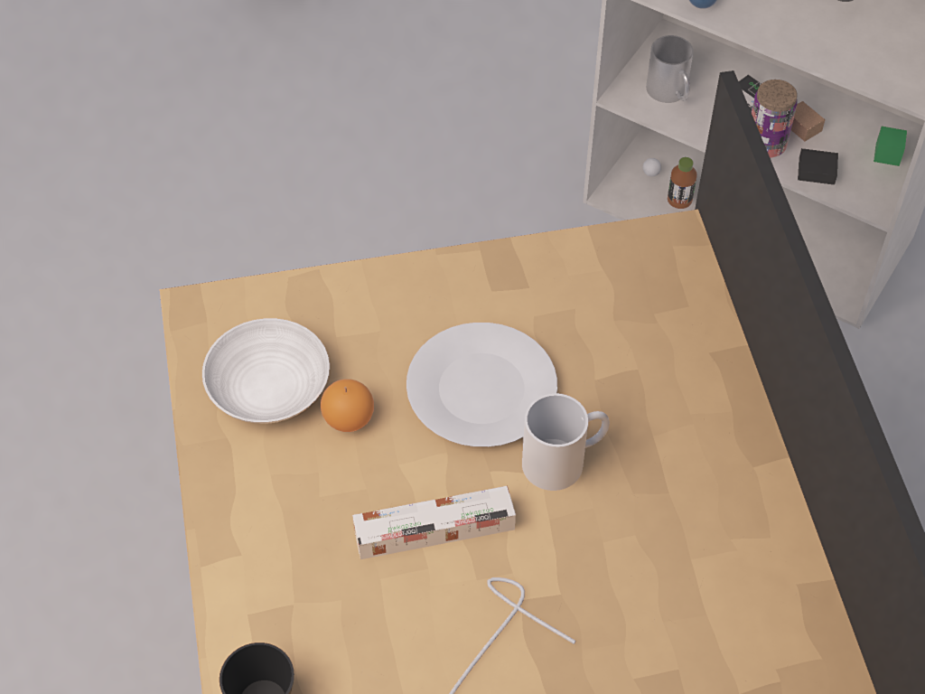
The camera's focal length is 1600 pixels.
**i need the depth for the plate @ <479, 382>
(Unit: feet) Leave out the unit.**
7.2

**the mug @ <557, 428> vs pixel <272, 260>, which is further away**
pixel <272, 260>

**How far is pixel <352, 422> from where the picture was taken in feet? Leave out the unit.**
6.9

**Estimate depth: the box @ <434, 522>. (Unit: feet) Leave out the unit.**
6.6

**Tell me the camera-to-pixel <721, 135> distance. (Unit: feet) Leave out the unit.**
7.2

